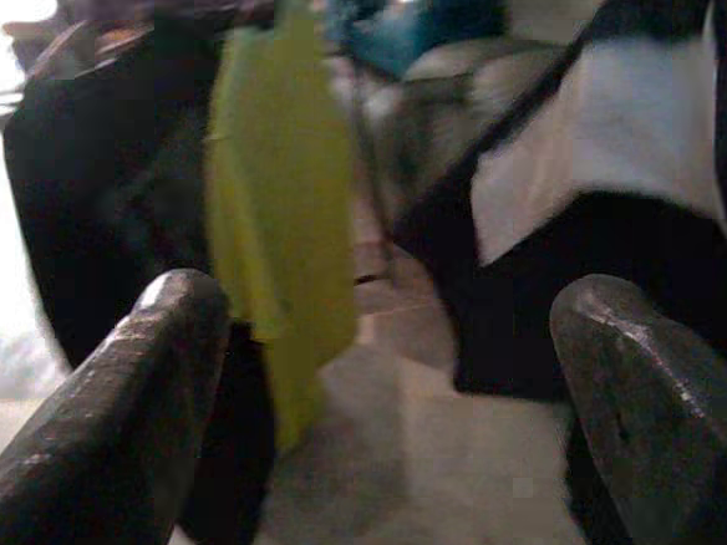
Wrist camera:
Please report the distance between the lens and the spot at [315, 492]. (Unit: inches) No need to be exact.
Approx. 34 in
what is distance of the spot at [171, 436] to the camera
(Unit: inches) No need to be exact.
Approx. 3 in
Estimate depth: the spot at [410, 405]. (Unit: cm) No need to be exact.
Approx. 96 cm
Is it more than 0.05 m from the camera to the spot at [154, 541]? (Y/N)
Y
